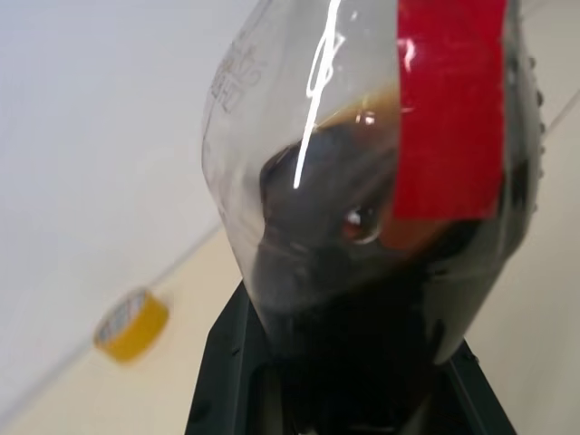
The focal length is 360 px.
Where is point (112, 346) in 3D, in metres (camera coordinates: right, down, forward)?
(-0.202, 0.147, 0.405)

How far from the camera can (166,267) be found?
0.532 m

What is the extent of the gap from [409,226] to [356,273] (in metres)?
0.051

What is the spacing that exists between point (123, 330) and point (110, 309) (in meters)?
0.101

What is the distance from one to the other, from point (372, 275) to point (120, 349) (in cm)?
43.3

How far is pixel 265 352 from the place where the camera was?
0.063 metres

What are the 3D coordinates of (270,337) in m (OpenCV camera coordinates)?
(-0.003, 0.021, 0.062)

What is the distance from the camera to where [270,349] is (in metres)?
0.063

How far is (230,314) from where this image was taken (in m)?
0.071

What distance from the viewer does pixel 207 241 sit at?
56.1cm

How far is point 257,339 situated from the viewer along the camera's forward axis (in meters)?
0.065

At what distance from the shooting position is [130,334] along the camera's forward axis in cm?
40.6

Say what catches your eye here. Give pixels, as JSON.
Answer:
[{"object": "bottle", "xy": [362, 181]}]

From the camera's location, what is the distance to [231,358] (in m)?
0.062

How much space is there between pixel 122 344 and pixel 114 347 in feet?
0.035
